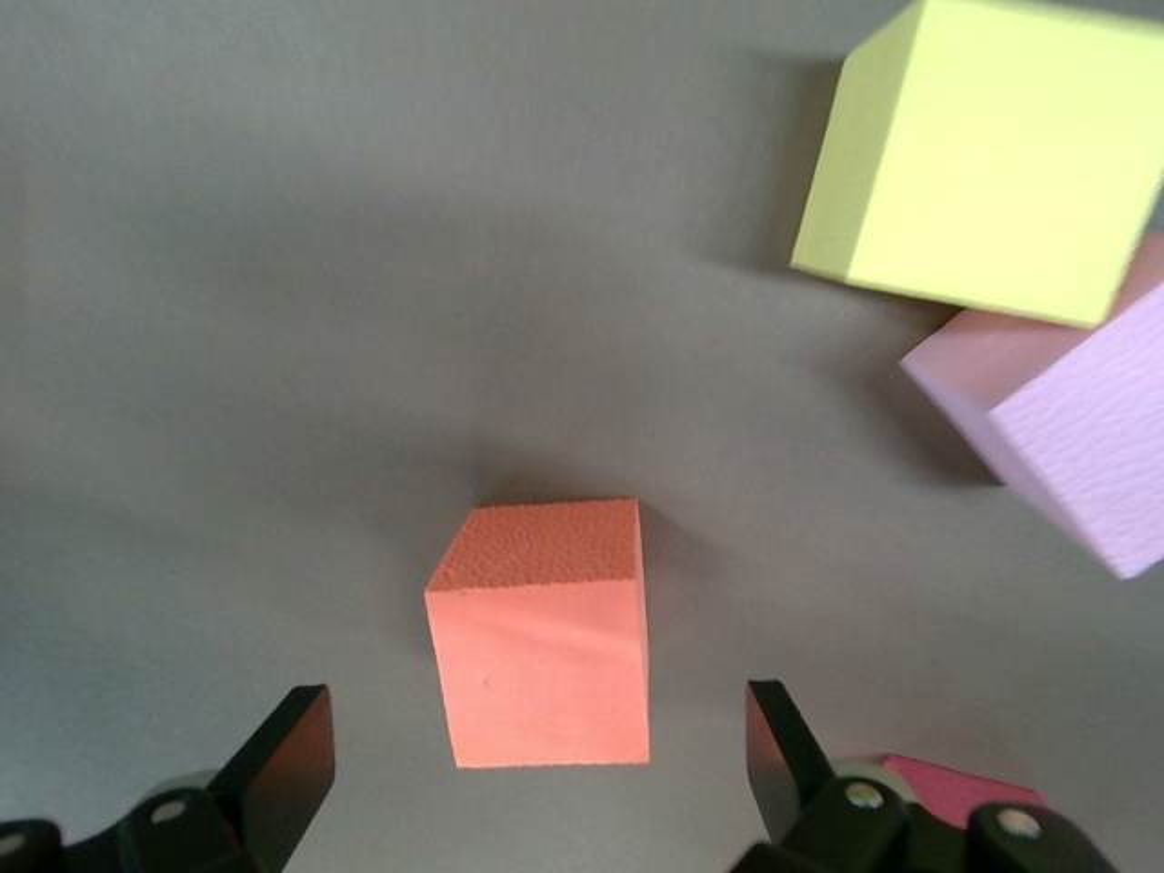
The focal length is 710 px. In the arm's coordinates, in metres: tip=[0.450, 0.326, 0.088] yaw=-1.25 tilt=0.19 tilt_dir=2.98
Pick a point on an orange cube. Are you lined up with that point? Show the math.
Orange cube: pixel (542, 632)
Spot straight below the gripper: (555, 629)
Gap right in the image ≈ -0.003 m
Gap up in the image ≈ -0.001 m
Image right, in the arm's axes = (cos(yaw), sin(yaw)) = (cos(-1.25), sin(-1.25)) = (0.315, -0.949)
Image up, in the arm's axes = (-sin(yaw), cos(yaw)) = (0.949, 0.315)
Move = gap right × image right + gap up × image up = -0.003 × (0.315, -0.949) + (-0.001) × (0.949, 0.315) = (-0.002, 0.003) m
Target = tip + move = (0.450, 0.326) + (-0.002, 0.003) = (0.448, 0.329) m
Distance to move = √((-0.002)² + 0.003²) = 0.004 m
Lined up (within 0.02 m)? 0.004 < 0.02, so yes
